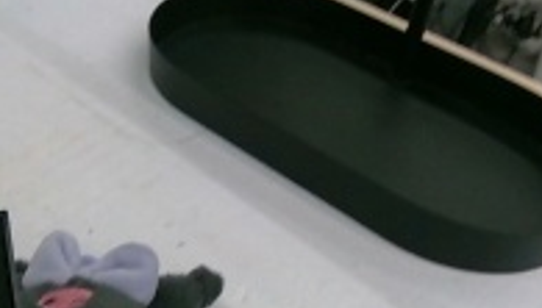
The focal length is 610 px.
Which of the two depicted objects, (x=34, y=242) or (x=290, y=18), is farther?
(x=290, y=18)

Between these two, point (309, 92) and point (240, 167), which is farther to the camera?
point (309, 92)

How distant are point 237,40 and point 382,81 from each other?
0.355 ft

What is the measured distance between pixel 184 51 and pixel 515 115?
8.76 inches

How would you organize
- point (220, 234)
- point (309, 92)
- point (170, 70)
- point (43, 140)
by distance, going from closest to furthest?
1. point (220, 234)
2. point (43, 140)
3. point (170, 70)
4. point (309, 92)

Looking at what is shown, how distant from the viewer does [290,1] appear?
1.517ft

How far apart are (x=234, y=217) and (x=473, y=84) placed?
0.656ft

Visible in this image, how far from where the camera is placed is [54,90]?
0.373 metres

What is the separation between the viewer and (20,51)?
0.403m

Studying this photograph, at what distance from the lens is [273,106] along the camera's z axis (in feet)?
1.280

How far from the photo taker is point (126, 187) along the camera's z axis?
31.3cm

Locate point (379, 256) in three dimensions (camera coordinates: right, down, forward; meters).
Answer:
(0.053, 0.051, 0.300)

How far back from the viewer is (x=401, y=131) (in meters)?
0.388

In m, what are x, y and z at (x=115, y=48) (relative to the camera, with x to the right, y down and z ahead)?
(-0.109, -0.073, 0.422)

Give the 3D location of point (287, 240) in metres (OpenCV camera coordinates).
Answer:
(0.008, 0.043, 0.300)

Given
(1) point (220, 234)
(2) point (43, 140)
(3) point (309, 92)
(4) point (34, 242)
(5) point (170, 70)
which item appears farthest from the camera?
(3) point (309, 92)

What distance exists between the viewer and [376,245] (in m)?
0.306

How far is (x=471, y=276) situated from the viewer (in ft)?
0.981

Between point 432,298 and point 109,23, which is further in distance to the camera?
point 109,23

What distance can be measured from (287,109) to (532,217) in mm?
156

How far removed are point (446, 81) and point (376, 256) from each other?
0.170m

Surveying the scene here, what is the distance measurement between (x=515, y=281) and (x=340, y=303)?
9.2 cm

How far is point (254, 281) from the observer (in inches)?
10.86
